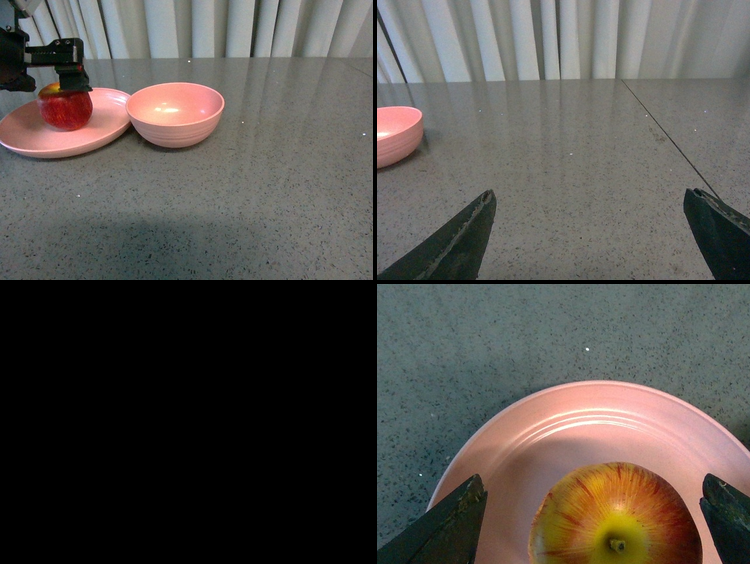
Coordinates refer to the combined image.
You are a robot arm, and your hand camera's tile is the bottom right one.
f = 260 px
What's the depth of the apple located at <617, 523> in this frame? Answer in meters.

Roughly 0.100 m.

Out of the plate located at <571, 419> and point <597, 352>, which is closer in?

The plate located at <571, 419>.

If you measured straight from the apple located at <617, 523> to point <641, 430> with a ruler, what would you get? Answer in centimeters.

That's roughly 9.6 cm.

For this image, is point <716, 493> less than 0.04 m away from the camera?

No.

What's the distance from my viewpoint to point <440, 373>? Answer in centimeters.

The camera is 21.5 cm from point <440, 373>.

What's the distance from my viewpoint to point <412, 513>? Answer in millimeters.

165 mm or so.

